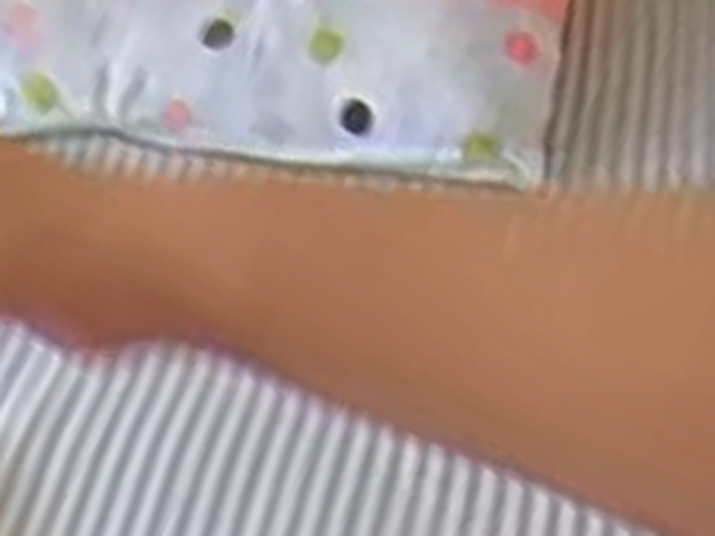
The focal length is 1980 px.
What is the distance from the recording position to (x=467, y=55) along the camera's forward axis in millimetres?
1551

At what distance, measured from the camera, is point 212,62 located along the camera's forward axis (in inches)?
60.47

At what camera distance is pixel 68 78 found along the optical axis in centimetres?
156.1

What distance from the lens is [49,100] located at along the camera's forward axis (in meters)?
1.58

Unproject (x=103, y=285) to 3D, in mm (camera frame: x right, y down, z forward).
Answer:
(-61, 4, 481)

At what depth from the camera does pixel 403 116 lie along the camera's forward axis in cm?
152.2

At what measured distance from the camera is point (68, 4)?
1.56 metres

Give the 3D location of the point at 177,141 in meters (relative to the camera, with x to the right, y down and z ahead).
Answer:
(-0.141, -0.099, 1.547)

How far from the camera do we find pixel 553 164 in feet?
5.09

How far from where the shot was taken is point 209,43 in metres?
1.54

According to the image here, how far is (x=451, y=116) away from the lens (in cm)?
150.8
